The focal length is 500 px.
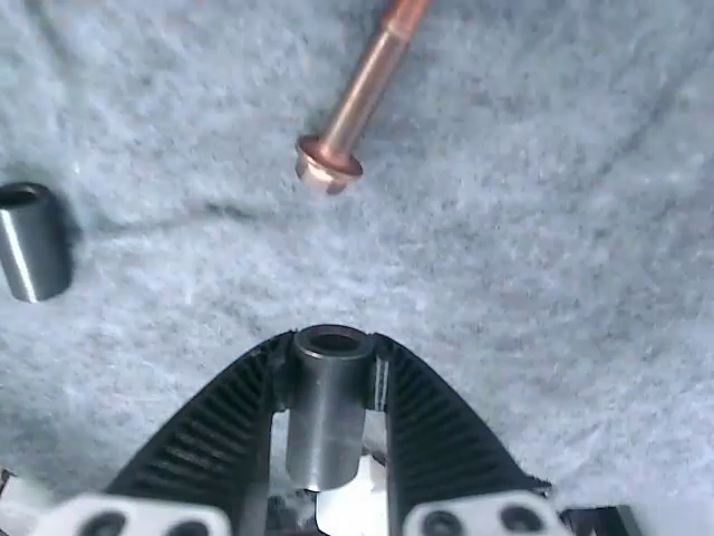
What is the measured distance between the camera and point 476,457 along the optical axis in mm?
90

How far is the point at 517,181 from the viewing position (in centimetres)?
15.9

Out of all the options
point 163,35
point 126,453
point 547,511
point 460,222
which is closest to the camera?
point 547,511

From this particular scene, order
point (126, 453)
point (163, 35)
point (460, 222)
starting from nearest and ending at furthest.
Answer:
point (163, 35)
point (460, 222)
point (126, 453)

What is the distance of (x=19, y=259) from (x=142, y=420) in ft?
0.332

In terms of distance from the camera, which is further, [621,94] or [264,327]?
[264,327]

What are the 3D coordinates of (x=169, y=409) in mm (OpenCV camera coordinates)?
(-88, 62, 223)

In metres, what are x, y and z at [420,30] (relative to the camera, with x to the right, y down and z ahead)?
(0.014, -0.062, 0.132)

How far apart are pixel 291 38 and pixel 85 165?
7.4 centimetres

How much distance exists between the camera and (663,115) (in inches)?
5.75

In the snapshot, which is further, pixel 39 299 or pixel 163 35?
pixel 39 299

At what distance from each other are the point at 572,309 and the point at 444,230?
0.210 ft

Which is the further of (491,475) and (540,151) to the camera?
(540,151)

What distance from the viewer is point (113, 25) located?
0.424ft

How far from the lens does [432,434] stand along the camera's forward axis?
0.095 meters

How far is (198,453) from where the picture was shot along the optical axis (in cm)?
8.8

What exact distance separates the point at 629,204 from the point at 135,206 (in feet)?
0.523

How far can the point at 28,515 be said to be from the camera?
0.843ft

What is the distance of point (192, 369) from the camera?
0.680 feet

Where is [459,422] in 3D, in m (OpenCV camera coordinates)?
(0.018, 0.030, 0.098)

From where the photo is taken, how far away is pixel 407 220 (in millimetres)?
167

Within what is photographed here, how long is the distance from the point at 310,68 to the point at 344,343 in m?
0.075

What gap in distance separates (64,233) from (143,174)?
3.6cm
